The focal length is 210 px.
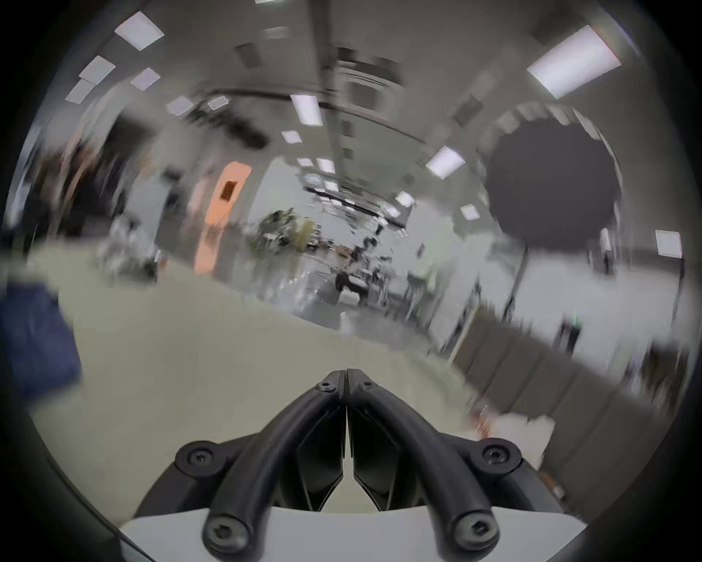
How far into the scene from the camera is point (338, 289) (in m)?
4.149

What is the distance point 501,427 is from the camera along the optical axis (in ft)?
1.252

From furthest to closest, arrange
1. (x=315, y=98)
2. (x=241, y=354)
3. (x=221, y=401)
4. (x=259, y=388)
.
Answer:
(x=315, y=98) > (x=241, y=354) > (x=259, y=388) > (x=221, y=401)

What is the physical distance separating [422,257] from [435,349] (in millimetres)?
2208

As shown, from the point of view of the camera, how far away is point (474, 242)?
2.725 meters

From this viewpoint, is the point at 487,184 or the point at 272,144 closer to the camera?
the point at 487,184

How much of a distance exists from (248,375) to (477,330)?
98.5 centimetres

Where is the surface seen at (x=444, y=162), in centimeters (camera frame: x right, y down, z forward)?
(202.2, -259.4, 377.3)

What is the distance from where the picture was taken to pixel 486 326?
830 mm

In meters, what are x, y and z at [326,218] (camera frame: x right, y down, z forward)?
(-0.863, -2.179, 6.914)

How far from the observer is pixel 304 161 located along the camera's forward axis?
6748mm

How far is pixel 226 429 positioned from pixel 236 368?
20.0 centimetres

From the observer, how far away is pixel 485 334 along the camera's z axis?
82.1cm

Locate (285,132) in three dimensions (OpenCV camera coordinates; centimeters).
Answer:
(-230.5, -522.7, 585.8)

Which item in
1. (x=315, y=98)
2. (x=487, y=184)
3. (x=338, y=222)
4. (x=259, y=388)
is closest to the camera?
(x=259, y=388)

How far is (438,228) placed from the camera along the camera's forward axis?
153.90 inches

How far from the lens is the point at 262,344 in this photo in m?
0.631

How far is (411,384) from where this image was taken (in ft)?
2.236

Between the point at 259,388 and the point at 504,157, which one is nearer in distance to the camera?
the point at 259,388

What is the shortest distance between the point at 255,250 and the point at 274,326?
15.788 feet

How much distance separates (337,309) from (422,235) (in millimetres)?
4125

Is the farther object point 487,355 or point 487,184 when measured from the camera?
point 487,184

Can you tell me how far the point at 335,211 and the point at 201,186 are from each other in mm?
4963
